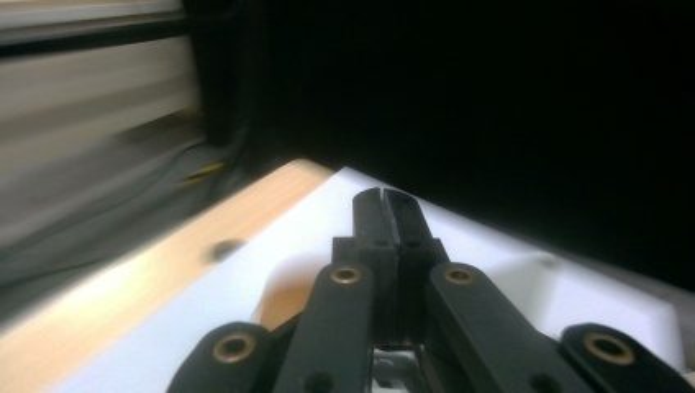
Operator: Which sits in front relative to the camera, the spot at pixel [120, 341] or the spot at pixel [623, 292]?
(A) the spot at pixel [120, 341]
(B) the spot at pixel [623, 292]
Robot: (A) the spot at pixel [120, 341]
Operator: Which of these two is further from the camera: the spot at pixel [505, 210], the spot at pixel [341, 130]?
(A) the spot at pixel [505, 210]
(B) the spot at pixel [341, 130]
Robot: (B) the spot at pixel [341, 130]
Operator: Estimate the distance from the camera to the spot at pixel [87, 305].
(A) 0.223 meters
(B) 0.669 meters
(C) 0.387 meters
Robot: (C) 0.387 meters
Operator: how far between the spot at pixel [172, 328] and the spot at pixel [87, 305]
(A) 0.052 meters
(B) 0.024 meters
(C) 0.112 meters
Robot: (C) 0.112 meters
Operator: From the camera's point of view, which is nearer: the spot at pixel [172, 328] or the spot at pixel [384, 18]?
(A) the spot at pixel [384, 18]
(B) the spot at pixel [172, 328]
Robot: (B) the spot at pixel [172, 328]
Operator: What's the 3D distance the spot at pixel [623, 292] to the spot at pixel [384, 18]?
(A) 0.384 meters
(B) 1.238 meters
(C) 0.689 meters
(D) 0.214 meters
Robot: (C) 0.689 meters
